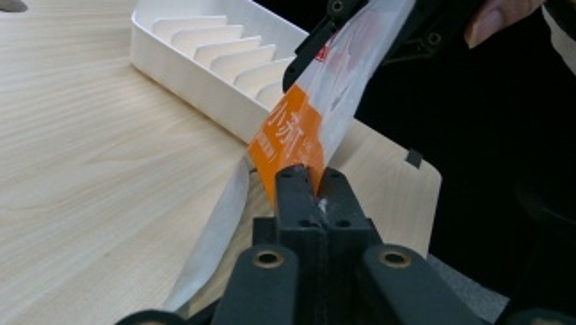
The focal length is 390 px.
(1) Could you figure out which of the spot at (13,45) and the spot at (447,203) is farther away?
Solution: the spot at (447,203)
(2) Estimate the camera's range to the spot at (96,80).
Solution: about 37.0 cm
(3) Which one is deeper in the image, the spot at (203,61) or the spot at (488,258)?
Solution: the spot at (488,258)
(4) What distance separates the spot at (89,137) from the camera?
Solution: about 30.2 cm
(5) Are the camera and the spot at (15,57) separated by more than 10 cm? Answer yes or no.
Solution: yes
